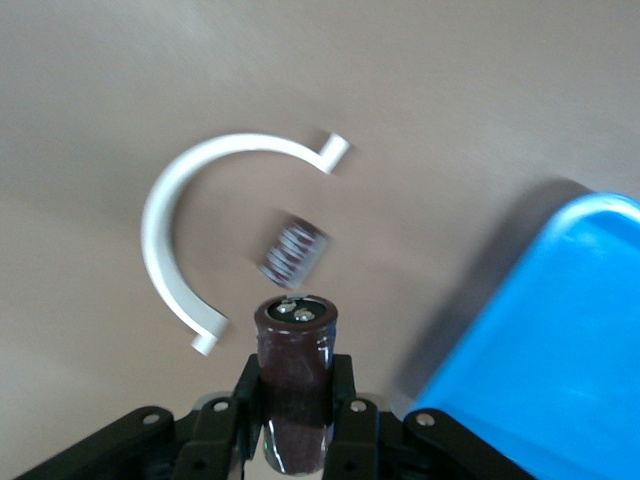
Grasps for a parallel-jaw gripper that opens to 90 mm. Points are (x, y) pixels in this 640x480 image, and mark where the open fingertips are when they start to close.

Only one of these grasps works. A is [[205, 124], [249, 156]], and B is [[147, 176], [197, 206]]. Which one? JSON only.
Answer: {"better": "B", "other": "off_balance"}

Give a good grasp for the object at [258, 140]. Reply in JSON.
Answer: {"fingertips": [[153, 177], [193, 201]]}

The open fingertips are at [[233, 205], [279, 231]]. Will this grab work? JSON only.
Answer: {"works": false, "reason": "finger_hits_object"}

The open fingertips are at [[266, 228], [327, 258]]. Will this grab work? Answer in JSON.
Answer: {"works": true}

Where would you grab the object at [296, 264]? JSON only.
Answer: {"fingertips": [[267, 234], [321, 262]]}

